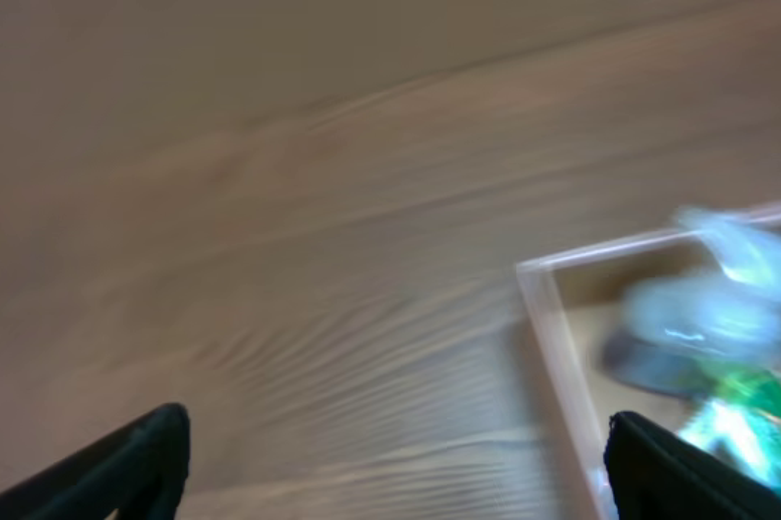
distance from fingertips to the box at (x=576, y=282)? Answer in inches. Return JSON.
Answer:
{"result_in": 10}
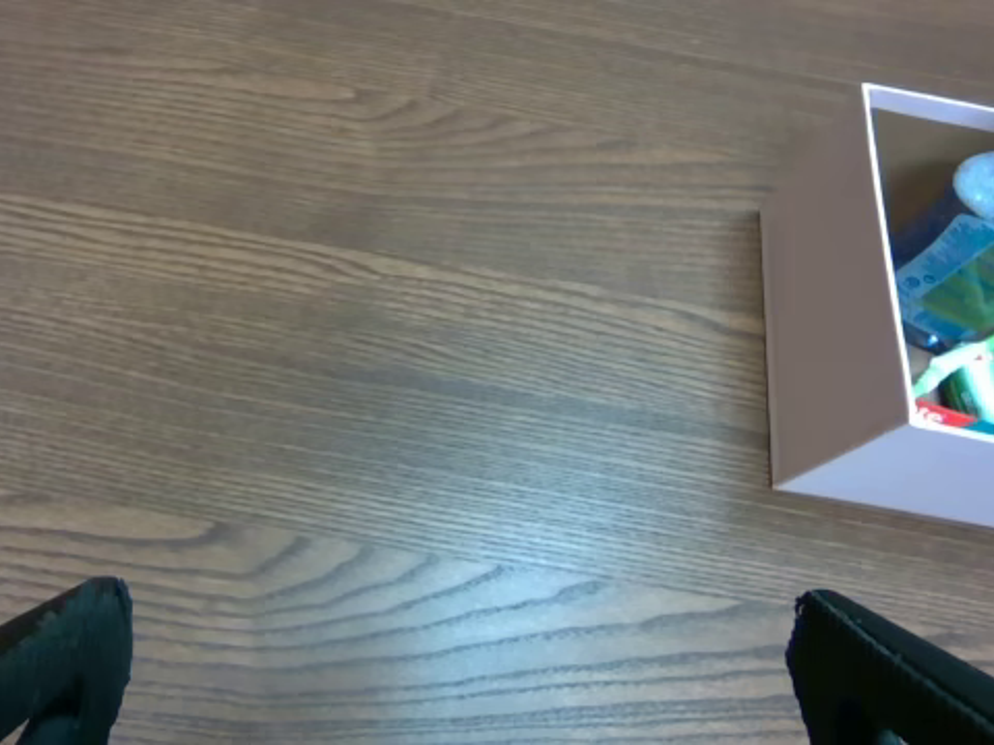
distance from fingertips to the box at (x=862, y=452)? Answer in inches. Return JSON.
Answer:
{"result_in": 10}
